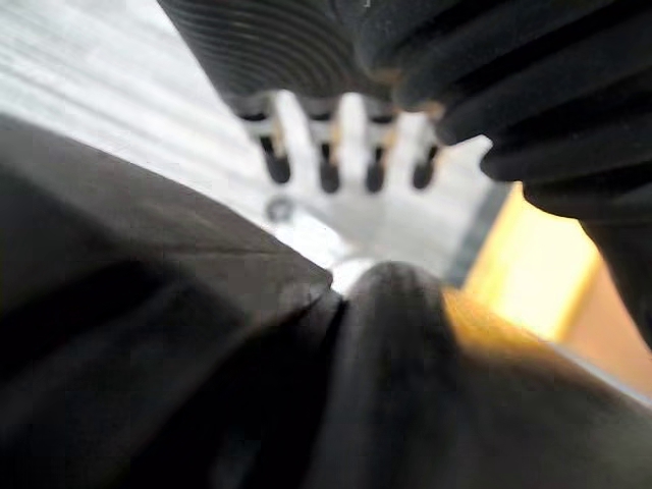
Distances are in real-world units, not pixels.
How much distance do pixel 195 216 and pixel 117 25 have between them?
2.137 feet

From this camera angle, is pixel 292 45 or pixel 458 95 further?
pixel 292 45

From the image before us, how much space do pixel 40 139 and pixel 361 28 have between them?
2.67 inches

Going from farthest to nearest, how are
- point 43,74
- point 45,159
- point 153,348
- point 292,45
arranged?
point 43,74 → point 292,45 → point 45,159 → point 153,348

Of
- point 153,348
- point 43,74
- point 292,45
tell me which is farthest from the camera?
point 43,74

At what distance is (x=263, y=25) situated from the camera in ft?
0.25

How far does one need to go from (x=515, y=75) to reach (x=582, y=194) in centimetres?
3.0

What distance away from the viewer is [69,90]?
0.51 metres

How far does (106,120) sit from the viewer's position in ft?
1.73

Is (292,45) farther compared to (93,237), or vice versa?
(292,45)

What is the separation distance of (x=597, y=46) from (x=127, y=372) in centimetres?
6.6

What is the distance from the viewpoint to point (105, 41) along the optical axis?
0.51 metres

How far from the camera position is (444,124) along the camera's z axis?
0.230 ft

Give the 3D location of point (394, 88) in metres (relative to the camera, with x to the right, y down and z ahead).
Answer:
(0.015, -0.039, 0.073)

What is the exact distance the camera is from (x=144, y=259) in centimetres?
4.0

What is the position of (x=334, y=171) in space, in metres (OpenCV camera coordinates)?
(0.001, -0.047, 0.178)

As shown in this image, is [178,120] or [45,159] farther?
[178,120]

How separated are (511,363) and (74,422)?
0.239 ft

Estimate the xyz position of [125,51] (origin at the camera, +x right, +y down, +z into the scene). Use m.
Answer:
(-0.345, -0.335, 0.518)

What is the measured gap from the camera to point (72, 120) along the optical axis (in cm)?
51.9

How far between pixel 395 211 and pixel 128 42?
0.55 metres

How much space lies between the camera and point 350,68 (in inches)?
3.63

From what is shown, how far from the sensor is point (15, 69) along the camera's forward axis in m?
0.50
